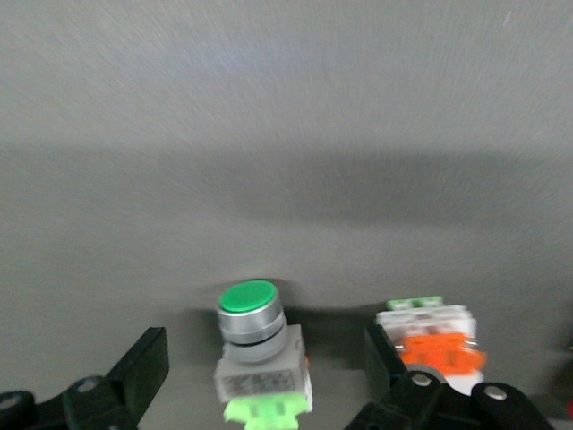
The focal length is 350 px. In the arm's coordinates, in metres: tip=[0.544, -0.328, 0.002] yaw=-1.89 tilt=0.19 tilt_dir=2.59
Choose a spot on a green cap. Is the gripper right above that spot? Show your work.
Green cap: pixel (247, 296)
Spot straight below the gripper: (267, 350)
Gap right in the picture ≈ -0.006 m
Gap up in the picture ≈ 0.034 m
Picture right, in the arm's axes = (cos(yaw), sin(yaw)) = (cos(-1.89), sin(-1.89)) = (-0.314, -0.949)
Picture up, in the arm's axes = (-sin(yaw), cos(yaw)) = (0.949, -0.314)
Move = gap right × picture right + gap up × picture up = -0.006 × (-0.314, -0.949) + 0.034 × (0.949, -0.314) = (0.034, -0.005) m
Goal = tip + move = (0.544, -0.328) + (0.034, -0.005) = (0.578, -0.333) m
Distance to move = √(0.034² + (-0.005)²) = 0.034 m
Lined up (within 0.02 m)? 0.034 ≥ 0.02, so no
